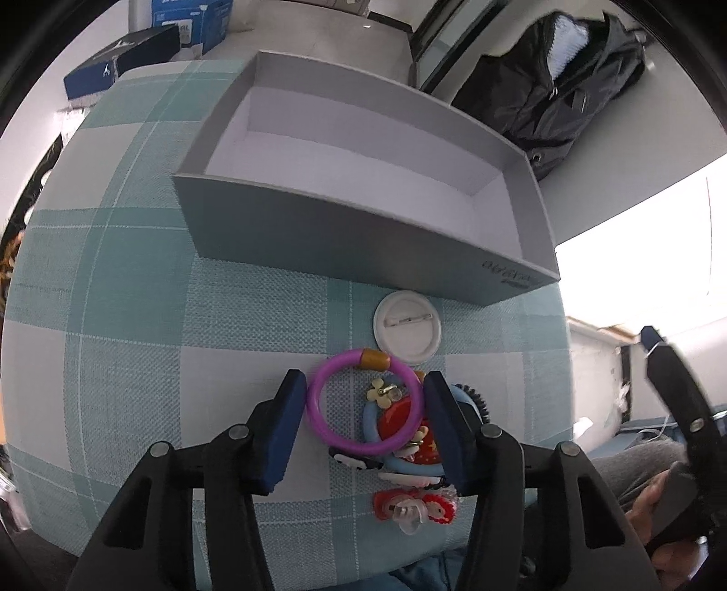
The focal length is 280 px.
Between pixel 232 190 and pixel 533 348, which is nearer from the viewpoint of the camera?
pixel 232 190

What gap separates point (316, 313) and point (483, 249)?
8.3 centimetres

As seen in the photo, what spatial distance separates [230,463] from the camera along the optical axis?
6.0 centimetres

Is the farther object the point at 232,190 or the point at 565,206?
the point at 565,206

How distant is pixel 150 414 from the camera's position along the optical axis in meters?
0.094

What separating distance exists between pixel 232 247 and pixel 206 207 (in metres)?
0.031

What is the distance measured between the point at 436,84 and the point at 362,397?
1.025 meters

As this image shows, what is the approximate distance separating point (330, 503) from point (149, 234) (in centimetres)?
16.5

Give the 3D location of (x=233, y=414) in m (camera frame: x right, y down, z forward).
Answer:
(-0.059, 0.047, 0.110)

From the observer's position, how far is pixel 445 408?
88 mm

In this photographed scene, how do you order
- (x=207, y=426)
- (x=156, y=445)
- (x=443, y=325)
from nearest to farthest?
(x=156, y=445) < (x=207, y=426) < (x=443, y=325)

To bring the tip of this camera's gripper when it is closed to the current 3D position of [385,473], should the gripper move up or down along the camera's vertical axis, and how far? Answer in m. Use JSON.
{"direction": "down", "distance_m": 0.038}

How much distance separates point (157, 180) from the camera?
116mm

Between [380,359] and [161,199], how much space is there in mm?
146

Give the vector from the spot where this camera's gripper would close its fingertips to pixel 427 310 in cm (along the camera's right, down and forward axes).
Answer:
(3.7, -3.4, 2.7)

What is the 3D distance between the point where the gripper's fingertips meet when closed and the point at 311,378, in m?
0.024

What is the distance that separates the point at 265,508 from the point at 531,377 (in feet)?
0.650

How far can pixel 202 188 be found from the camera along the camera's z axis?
0.071 metres

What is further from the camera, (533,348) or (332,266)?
(533,348)

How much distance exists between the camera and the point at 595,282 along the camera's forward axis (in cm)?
48.0

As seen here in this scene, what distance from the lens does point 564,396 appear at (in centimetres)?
19.4

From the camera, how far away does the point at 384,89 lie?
11.9cm

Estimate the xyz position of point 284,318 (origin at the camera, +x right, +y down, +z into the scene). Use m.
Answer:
(-0.037, 0.004, 0.130)

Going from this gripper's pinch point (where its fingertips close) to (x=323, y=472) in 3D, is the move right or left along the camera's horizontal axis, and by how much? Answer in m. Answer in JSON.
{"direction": "left", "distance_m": 0.019}

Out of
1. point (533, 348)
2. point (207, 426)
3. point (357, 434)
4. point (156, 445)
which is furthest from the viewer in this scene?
point (533, 348)

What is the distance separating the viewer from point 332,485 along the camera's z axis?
0.118m

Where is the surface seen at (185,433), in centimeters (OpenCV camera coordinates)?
(-8.0, 5.6, 9.9)
